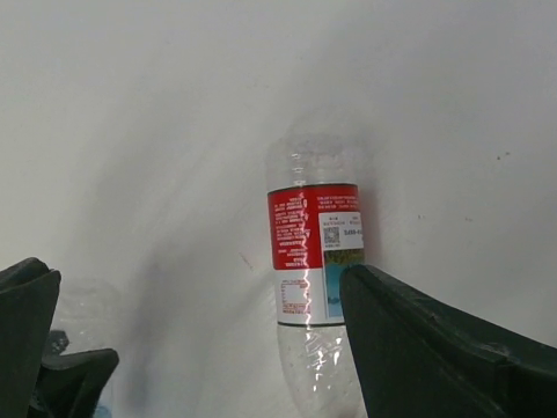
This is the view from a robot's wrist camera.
Could you estimate how far point <88, 52> is from the camera? Use centimeters. No need to be exact.
46
Check whether the distance from the camera to point <396, 360> is below 20 centimeters. (yes/no)
yes
Which one is closer up, point <77, 35> or point <459, 217>?
point <459, 217>
In three-dimensional space, how far apart are point <459, 217> and point <459, 314>? Use centimeters. No need to be exact.
27
